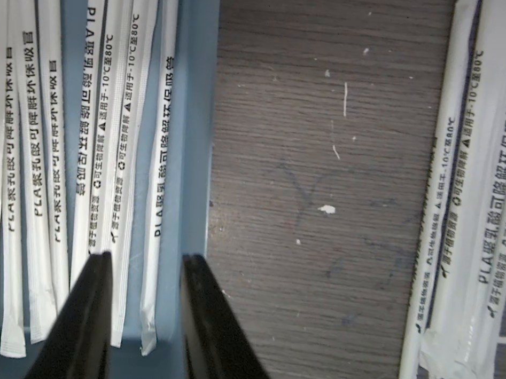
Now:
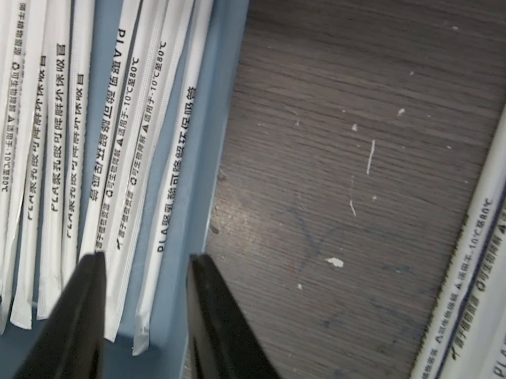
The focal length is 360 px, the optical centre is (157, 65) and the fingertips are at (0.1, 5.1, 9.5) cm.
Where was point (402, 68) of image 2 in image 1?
[360, 10]
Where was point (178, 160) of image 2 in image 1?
[165, 135]
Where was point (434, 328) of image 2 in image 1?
[424, 252]
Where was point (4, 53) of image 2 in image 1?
out of view
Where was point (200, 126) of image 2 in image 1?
[183, 96]
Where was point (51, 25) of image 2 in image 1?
[14, 13]
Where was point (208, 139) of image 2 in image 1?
[193, 108]
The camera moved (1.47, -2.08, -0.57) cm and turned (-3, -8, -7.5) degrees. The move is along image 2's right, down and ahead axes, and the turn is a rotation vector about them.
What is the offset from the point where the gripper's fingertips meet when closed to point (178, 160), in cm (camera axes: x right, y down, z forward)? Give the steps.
Match in image 1: (165, 135)
Lens distortion: small
Without the rotation = (165, 135) rotated by (3, 8, 7.5) degrees = (207, 120)
Disparity in y = 120 − 160 = -40 px
Pixels from centre = 120 − 65 = 55 px
Depth = (focal length × move down − pixels from centre × move ahead) ÷ disparity = (360 × (-2.08) − 55 × (-0.57)) ÷ (-40) = (-748.8 − (-31.35)) ÷ (-40) = -717.45 ÷ (-40) = 17.9 cm
Right of the camera ≈ 1.0 cm
Down from the camera ≈ 4.5 cm
From the fingertips = (right, down, depth) − fingertips = (1.0, 4.5, 17.9) − (0.1, 5.1, 9.5) = (0.9, -0.6, 8.4) cm
Is that point where the fingertips would close? no
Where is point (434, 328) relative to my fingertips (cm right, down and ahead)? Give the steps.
Match in image 1: (424, 252)
Lens distortion: small, but non-square pixels can throw off triangulation
Depth by eye ≈ 17.9 cm
Right of the camera ≈ 13.9 cm
Down from the camera ≈ 12.3 cm
From the fingertips = (right, down, depth) − fingertips = (13.9, 12.3, 17.9) − (0.1, 5.1, 9.5) = (13.8, 7.2, 8.4) cm
Is that point where the fingertips would close? no
